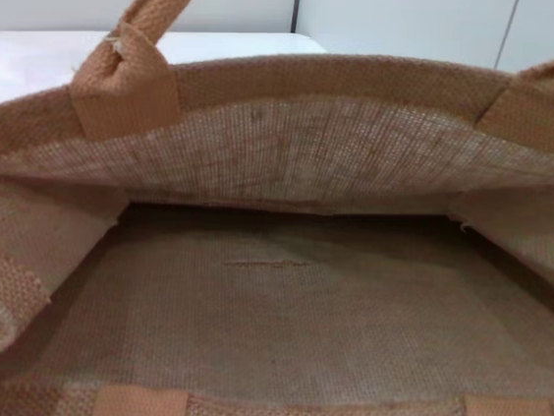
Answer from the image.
Which is closer to where the photo was taken from, pixel (2, 49) or pixel (222, 282)? -> Pixel (222, 282).
How far back from the lens is pixel (166, 226)? Roughly is fine. Write numbers in words. -> Thirty-five centimetres.
Estimate the camera's range to pixel (384, 118). Roughly is fine. Write numbers in words. -> Twenty-four centimetres.
Quick one: depth of pixel (444, 408)? Roughly is fine. Write numbers in words. -> Twenty-five centimetres.
Figure out whether pixel (510, 333) or pixel (68, 400) is nearer the camera. -> Pixel (68, 400).
